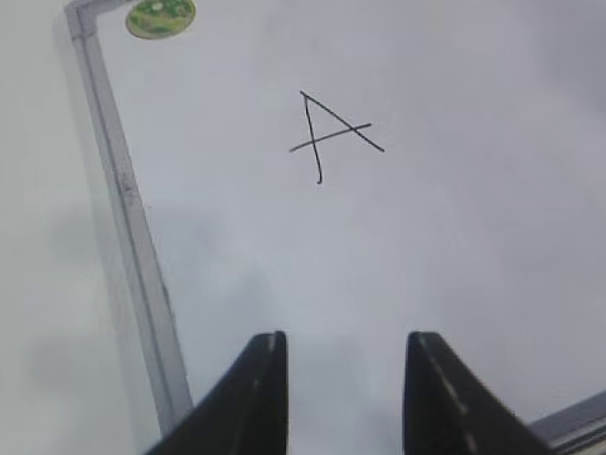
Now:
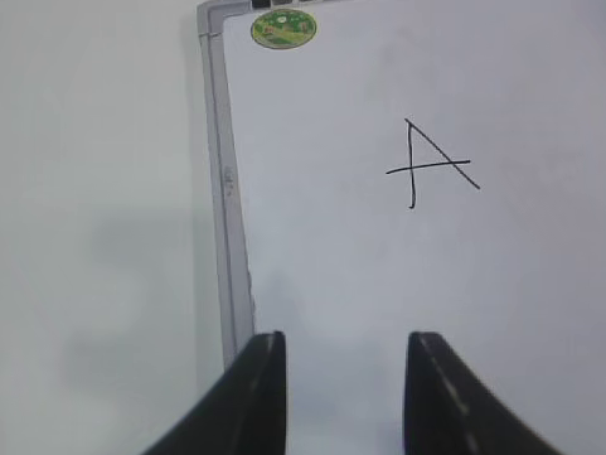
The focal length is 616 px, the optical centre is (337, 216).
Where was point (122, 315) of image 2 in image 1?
[36, 352]
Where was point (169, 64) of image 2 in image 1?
[44, 75]
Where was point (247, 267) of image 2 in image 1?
[160, 276]
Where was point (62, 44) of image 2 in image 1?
out of view
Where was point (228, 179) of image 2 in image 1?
[126, 187]
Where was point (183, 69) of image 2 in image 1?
[60, 78]
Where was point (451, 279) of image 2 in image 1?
[368, 247]
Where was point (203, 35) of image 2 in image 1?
[76, 38]
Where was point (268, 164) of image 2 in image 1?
[166, 164]
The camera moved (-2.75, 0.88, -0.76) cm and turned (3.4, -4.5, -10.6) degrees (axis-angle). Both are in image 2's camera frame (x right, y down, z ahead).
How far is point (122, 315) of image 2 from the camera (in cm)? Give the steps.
In image 1: (36, 352)
Lens distortion: small
Without the rotation = (36, 352) rotated by (-3.4, 4.5, 10.6) degrees = (68, 333)
Disparity in x = 68 − 122 = -54 px
Pixels from centre = 68 − 337 = -269 px
Depth = (focal length × move right − pixels from centre × move ahead) / disparity = (616 × (-2.75) − (-269) × (-0.76)) / (-54) = (-1694 − 204.44) / (-54) = -1898.44 / (-54) = 35.2 cm
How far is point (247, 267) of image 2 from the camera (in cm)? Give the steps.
In image 1: (160, 276)
Lens distortion: small
Without the rotation = (160, 276) rotated by (-3.4, 4.5, 10.6) degrees = (199, 283)
Disparity in x = 199 − 247 = -48 px
Pixels from centre = 199 − 337 = -138 px
Depth = (focal length × move right − pixels from centre × move ahead) / disparity = (616 × (-2.75) − (-138) × (-0.76)) / (-48) = (-1694 − 104.88) / (-48) = -1798.88 / (-48) = 37.5 cm
